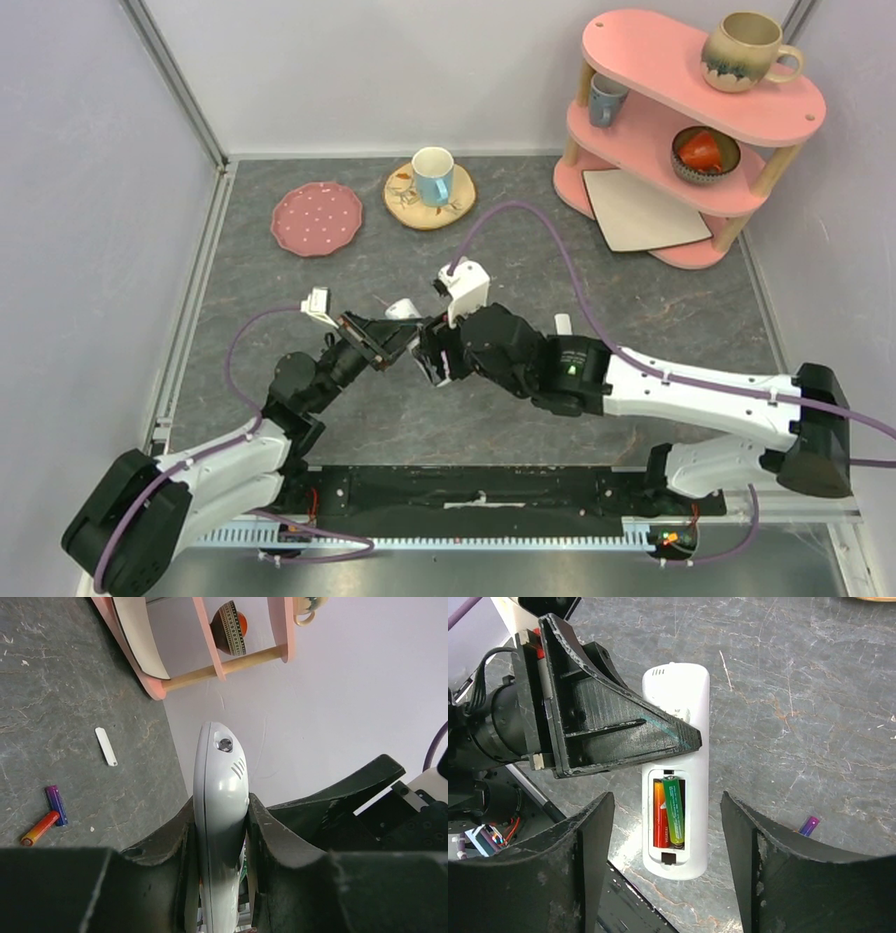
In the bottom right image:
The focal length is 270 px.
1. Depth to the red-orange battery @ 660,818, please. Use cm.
17.6 cm.
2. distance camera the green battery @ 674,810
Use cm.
17.1 cm.
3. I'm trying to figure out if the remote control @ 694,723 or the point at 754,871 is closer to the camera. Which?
The point at 754,871.
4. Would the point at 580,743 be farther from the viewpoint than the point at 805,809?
No.
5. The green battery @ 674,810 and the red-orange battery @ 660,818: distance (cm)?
1.2 cm.
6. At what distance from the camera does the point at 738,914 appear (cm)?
32.2 cm.
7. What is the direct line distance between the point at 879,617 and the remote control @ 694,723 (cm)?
37.3 cm.
